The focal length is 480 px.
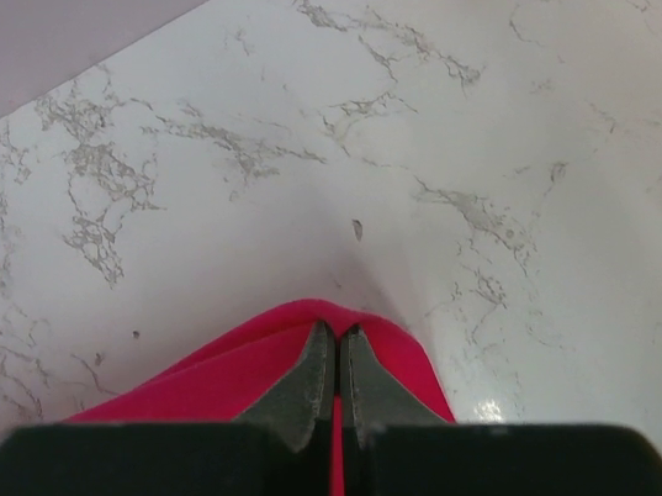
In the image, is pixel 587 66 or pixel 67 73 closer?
pixel 587 66

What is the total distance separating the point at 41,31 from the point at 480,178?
260 millimetres

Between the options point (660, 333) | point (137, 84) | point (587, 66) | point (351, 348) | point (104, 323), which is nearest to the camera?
point (351, 348)

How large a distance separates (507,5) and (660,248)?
0.159 m

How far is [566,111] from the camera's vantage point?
0.260 m

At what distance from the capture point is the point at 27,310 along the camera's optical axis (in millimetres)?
295

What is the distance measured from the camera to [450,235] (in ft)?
0.852

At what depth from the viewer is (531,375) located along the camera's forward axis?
0.240 meters

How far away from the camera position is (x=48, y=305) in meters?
0.293

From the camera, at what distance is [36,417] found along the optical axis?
11.10 inches

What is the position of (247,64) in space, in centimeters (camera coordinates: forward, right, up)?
(29.8, -5.1, 11.1)

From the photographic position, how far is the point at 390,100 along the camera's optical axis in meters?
0.278

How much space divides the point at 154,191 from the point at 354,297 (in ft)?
0.449

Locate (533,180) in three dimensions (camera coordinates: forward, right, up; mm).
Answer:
(257, 109, 36)

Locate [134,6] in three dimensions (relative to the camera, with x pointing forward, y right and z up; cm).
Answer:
(29.2, -11.6, 14.3)

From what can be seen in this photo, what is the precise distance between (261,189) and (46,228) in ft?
0.457

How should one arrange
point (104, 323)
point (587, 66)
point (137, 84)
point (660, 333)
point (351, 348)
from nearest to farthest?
1. point (351, 348)
2. point (660, 333)
3. point (587, 66)
4. point (104, 323)
5. point (137, 84)

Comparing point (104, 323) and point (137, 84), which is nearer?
point (104, 323)

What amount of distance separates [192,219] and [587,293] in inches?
8.72

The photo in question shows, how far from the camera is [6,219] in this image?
1.010 feet

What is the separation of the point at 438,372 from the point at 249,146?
167 millimetres

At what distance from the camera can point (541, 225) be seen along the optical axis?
0.828 ft
